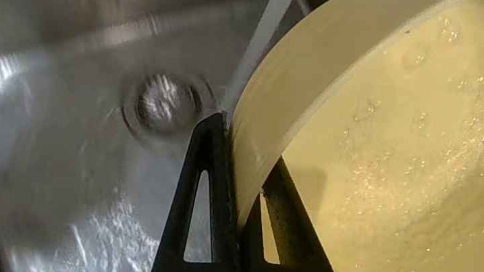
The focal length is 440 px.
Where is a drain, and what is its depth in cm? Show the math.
Position in the image: (169, 99)
Edges: (122, 105), (212, 103)
Size in the image = √((212 - 122)² + (105 - 103)²) = 90 px
Real size ≈ 11.4 cm
Distance = focal length × real size / size in the image = 440 × 11.4 / 90 = 55.7 cm
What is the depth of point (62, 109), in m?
0.529
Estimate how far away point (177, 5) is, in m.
0.543
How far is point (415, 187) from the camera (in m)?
0.166
